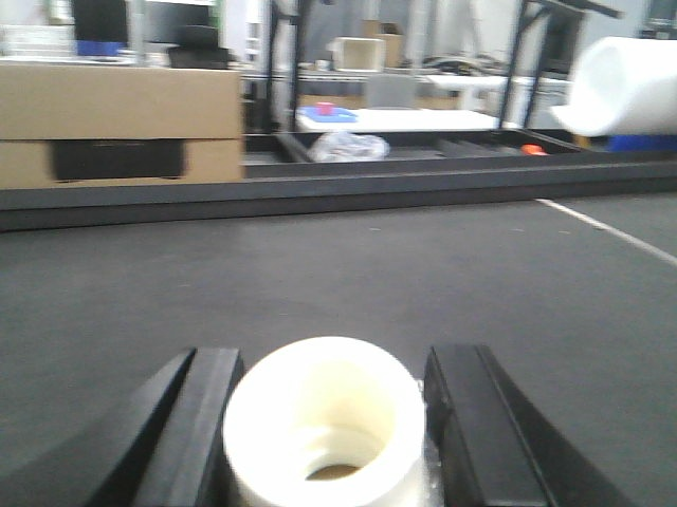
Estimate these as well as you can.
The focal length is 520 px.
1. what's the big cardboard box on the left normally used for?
storing or shipping things
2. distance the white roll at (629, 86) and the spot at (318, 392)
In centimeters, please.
159.6 centimeters
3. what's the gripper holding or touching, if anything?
a white roll with a hollow middle
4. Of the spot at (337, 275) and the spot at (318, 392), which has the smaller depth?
The spot at (318, 392)
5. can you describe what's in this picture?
a gripper with two dark fingers has a white roll between them over a dark grey surface, with a cardboard box, another big white roll and a cluttered workspace in the background.
